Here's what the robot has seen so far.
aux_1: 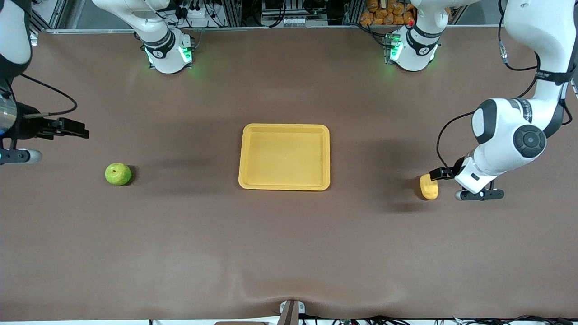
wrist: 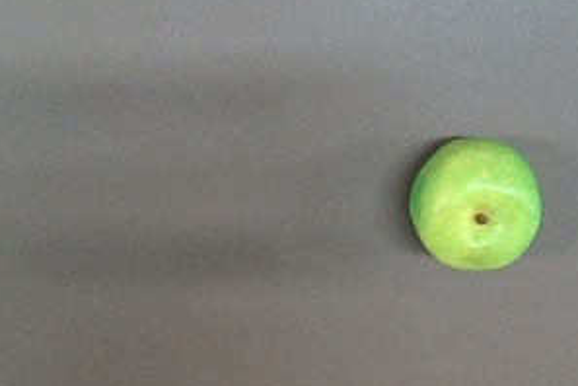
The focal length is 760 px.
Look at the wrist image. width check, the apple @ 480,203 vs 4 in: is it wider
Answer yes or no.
No
